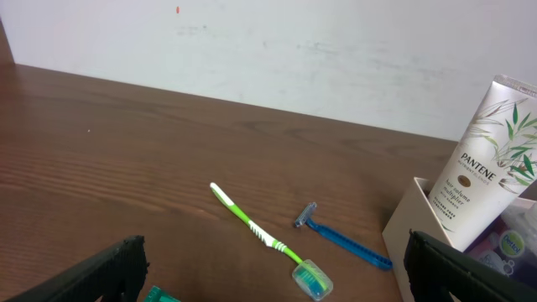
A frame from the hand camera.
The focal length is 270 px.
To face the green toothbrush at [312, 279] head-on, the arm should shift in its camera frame down.
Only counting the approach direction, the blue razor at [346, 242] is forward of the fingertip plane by 6.6 in.
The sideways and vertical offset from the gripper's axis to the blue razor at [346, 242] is 3.5 in right and 6.4 in down.
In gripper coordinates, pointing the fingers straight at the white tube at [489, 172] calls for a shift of 7.3 in right and 1.7 in down.
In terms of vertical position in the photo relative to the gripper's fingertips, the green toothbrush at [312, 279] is further down.
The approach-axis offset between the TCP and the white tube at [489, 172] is 5.0 in.
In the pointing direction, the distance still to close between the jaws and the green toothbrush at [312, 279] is 4.3 in.
